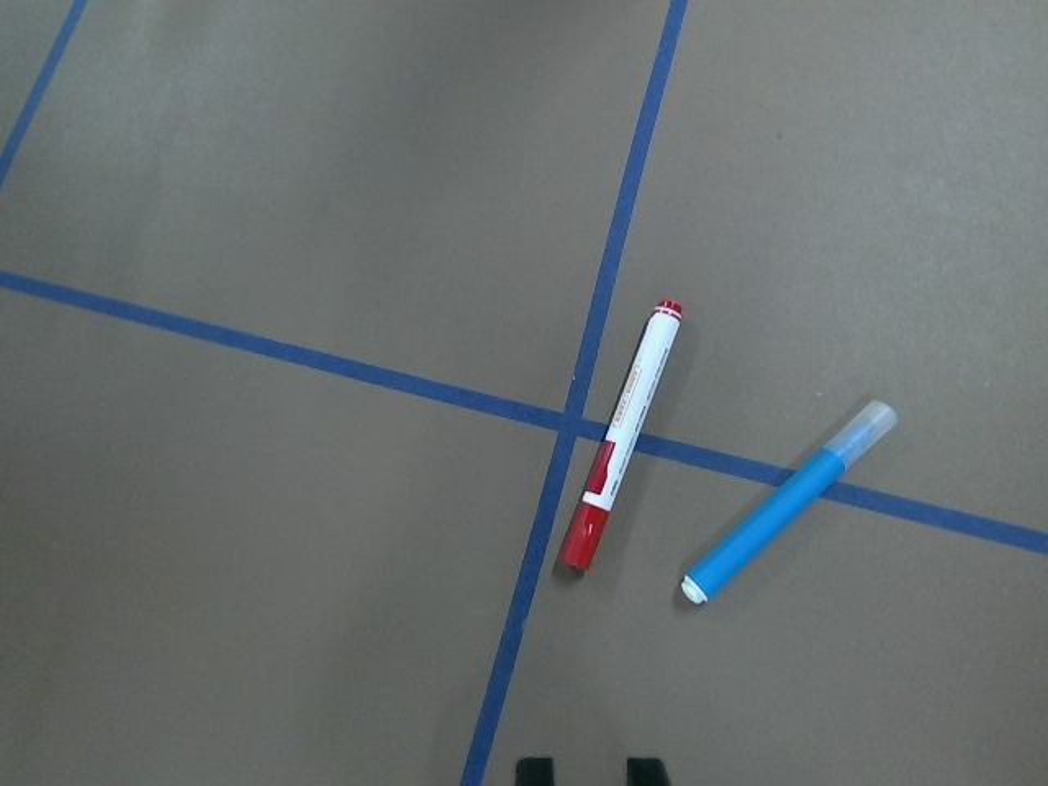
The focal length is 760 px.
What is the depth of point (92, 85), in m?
0.491
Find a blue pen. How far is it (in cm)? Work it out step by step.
Location: (875, 421)
Edges: (688, 595), (888, 406)
Size in pixels = √((888 − 688)² + (595 − 406)²) = 275 px
True size ≈ 13.4 cm
Depth = focal length × true size / size in pixels = 760 × 13.4 / 275 = 37.0 cm
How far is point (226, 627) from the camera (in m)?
0.392
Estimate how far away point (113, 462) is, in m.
0.423
